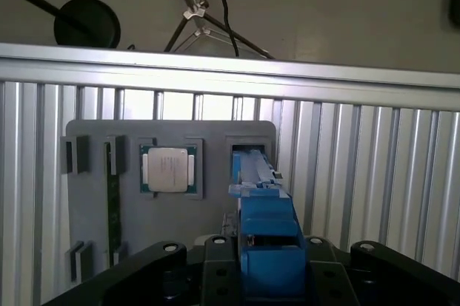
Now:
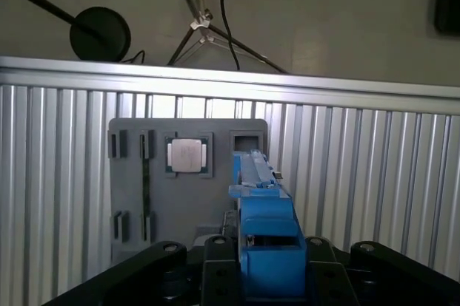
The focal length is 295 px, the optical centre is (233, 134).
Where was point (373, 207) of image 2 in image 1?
[413, 236]
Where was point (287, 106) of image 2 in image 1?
[302, 104]
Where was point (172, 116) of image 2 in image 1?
[149, 117]
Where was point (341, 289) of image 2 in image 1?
on the gripper
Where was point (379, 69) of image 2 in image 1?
[390, 65]
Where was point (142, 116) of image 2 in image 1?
[110, 117]
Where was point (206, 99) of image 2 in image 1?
[194, 95]
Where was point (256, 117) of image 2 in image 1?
[261, 118]
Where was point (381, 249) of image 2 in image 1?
on the gripper
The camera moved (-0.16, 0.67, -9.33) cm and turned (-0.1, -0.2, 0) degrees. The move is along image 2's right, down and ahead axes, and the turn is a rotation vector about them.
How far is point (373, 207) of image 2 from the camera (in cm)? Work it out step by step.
Match in image 1: (413, 236)
Lens distortion: small
Without the rotation = (413, 236) rotated by (0.1, 0.2, 0) degrees = (414, 236)
Parallax in x = 414 - 373 = 41 px
Pixels from centre = 414 - 233 = 181 px
Depth = (focal length × move right - pixels from centre × move ahead) / parallax = (295 × (-0.16) - 181 × (-9.33)) / 41 = (-47.2 - (-1688.73)) / 41 = 1641.53 / 41 = 40.0 cm
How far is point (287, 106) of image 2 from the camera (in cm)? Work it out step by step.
Match in image 1: (302, 104)
Lens distortion: small
Without the rotation = (302, 104) rotated by (0.1, 0.2, 0) degrees = (303, 103)
Parallax in x = 303 - 287 = 16 px
Pixels from centre = 303 - 233 = 70 px
Depth = (focal length × move right - pixels from centre × move ahead) / parallax = (295 × (-0.16) - 70 × (-9.33)) / 16 = (-47.2 - (-653.1)) / 16 = 605.9 / 16 = 37.9 cm
